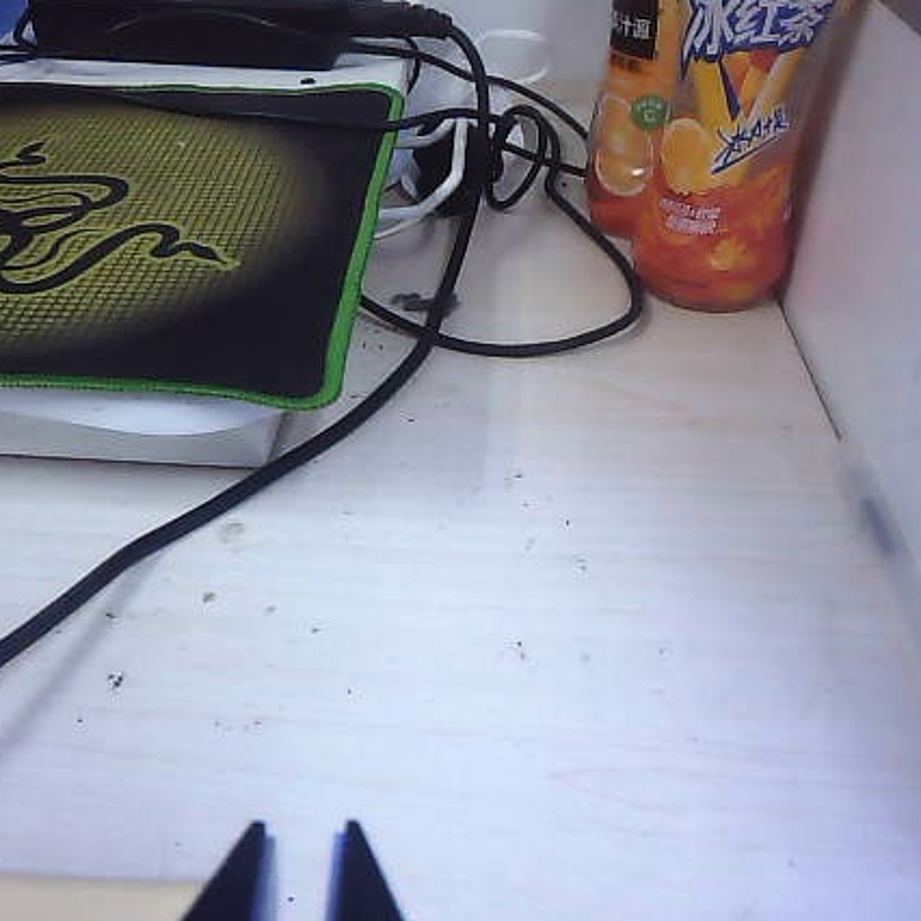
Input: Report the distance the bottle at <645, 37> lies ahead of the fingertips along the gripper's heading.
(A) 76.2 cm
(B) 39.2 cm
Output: (B)
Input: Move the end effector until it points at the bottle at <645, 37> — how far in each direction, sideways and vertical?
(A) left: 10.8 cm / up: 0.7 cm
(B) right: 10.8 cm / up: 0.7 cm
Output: (B)
